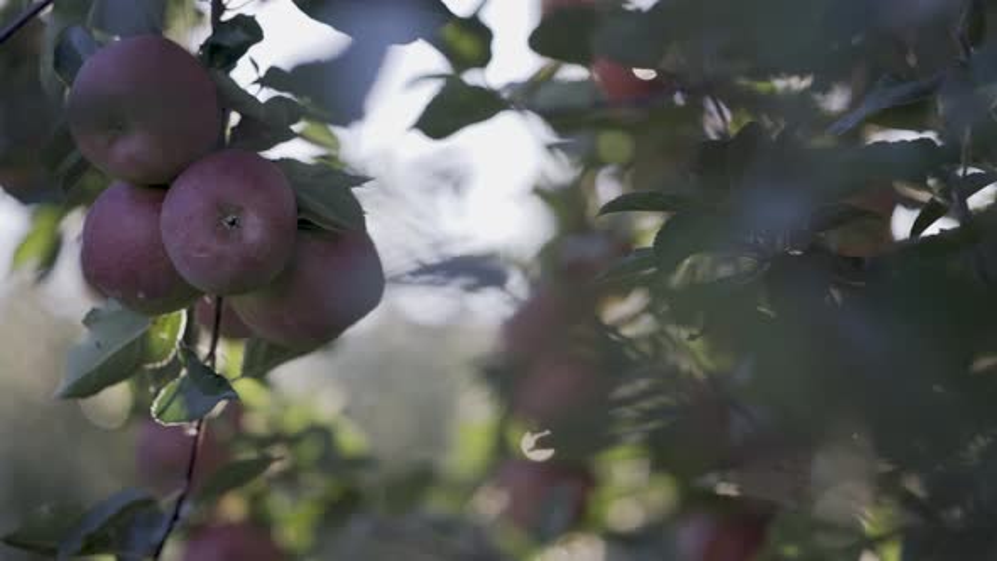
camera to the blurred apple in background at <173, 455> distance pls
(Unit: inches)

58.8

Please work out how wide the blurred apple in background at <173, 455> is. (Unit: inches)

2.6

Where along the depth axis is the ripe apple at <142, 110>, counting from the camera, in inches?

38.9

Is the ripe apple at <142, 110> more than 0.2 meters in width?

No.

